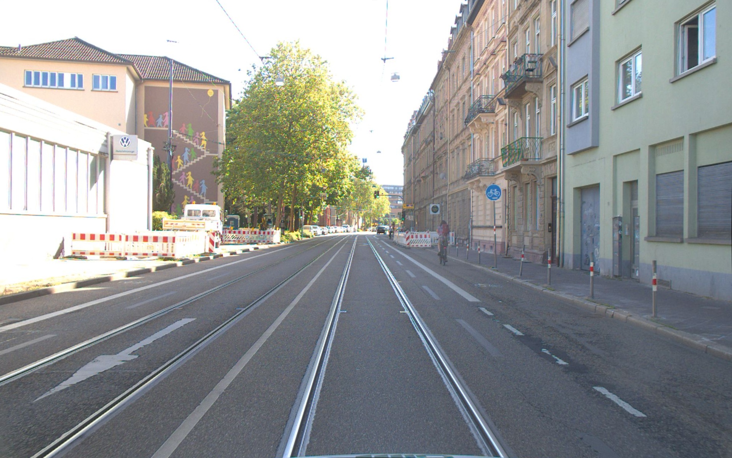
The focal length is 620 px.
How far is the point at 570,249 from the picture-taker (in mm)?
22549

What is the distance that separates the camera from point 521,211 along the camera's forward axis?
29.2 m

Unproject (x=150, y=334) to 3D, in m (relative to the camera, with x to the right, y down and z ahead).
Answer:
(-3.14, 1.48, 8.73)

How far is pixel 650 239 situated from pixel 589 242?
17.5 ft

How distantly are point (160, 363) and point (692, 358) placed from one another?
645 cm

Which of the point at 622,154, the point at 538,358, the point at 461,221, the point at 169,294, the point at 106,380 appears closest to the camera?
the point at 106,380

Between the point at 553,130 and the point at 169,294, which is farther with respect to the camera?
the point at 553,130

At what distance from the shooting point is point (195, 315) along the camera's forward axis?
1068cm

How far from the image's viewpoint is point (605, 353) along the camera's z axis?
26.2 feet

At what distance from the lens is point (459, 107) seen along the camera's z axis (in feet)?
156

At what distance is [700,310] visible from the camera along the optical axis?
11364 millimetres

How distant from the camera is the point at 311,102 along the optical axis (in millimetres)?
54110

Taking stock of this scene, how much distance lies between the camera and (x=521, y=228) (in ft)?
96.0

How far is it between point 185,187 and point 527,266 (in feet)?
133

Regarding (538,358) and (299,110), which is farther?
(299,110)

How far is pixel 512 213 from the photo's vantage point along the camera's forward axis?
3132cm

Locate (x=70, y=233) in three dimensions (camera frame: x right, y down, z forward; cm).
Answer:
(-1288, 33, 2633)

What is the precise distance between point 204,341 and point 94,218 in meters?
23.2

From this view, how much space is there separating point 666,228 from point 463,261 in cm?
1306

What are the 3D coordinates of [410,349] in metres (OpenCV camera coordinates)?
(0.50, 1.52, 7.93)

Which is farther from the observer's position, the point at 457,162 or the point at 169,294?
the point at 457,162

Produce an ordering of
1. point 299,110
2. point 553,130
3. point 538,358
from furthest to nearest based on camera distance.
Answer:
point 299,110, point 553,130, point 538,358

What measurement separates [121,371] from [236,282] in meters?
10.4
